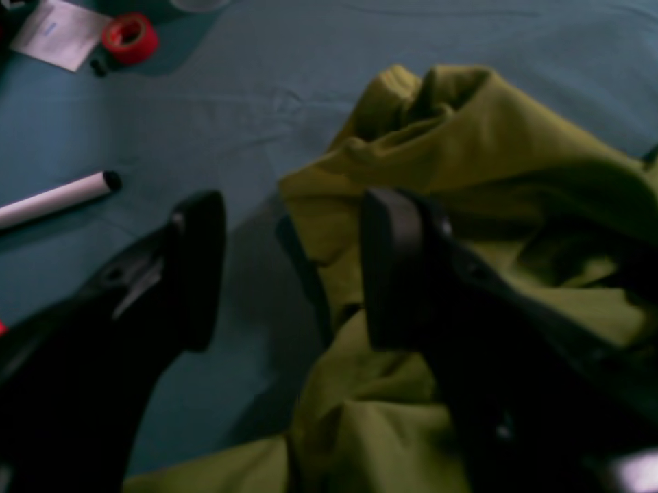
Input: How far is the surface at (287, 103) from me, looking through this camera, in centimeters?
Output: It's about 30.7 cm away.
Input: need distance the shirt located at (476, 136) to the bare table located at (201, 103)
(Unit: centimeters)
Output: approx 22.2 cm
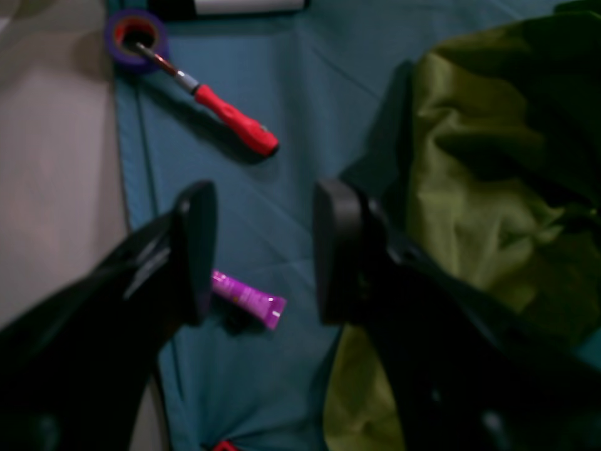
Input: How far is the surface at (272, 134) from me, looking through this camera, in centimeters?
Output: It's about 29.4 cm away.
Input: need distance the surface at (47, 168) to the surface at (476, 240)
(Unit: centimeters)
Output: approx 35.7 cm
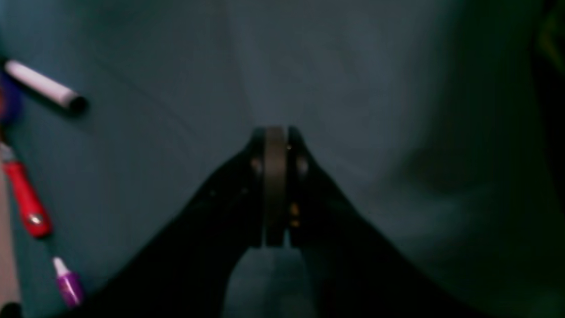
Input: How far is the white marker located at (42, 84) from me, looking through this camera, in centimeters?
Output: It's about 25.1 cm away.
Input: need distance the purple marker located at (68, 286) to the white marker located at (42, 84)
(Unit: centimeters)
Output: approx 19.3 cm
